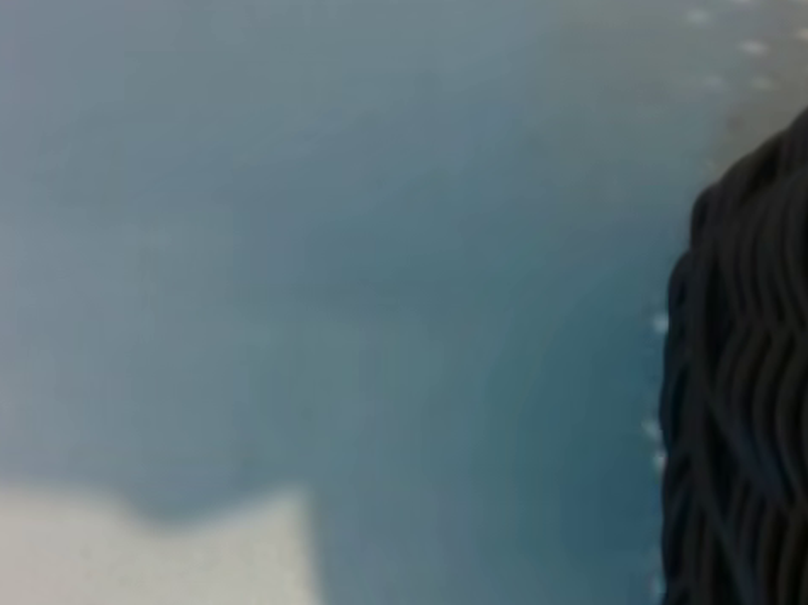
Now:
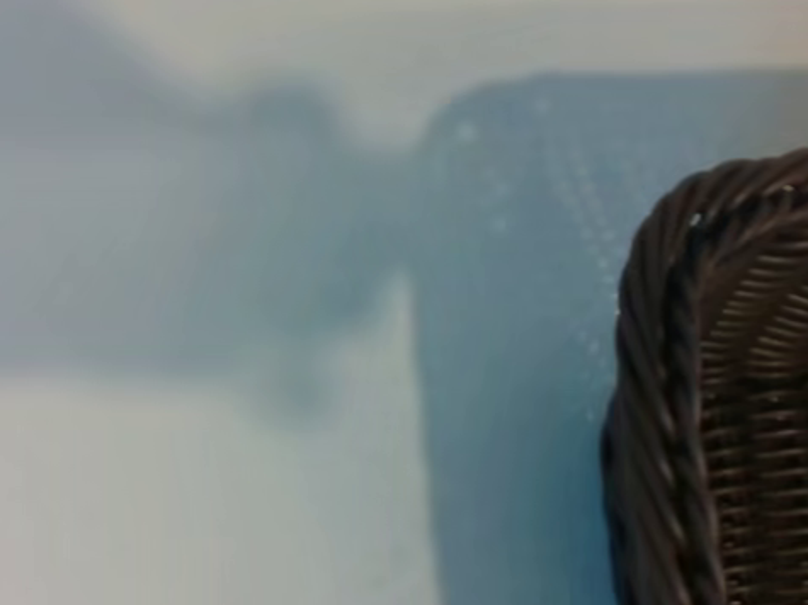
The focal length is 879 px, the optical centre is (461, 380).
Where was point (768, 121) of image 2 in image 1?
out of view
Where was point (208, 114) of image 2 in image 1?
out of view
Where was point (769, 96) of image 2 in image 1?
out of view
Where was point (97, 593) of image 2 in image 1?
out of view
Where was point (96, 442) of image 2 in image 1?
out of view
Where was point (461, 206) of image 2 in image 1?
out of view
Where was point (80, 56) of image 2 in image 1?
out of view
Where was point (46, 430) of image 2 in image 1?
out of view
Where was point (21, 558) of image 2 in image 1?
out of view
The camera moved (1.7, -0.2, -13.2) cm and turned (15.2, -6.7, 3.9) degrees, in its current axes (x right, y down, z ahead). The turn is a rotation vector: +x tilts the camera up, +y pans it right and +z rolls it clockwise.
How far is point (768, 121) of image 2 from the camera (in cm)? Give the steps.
Same point in image 1: out of view, so can't triangulate
Depth ≈ 32.8 cm
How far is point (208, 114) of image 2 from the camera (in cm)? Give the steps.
Same point in image 1: out of view, so can't triangulate
Depth ≈ 27.0 cm
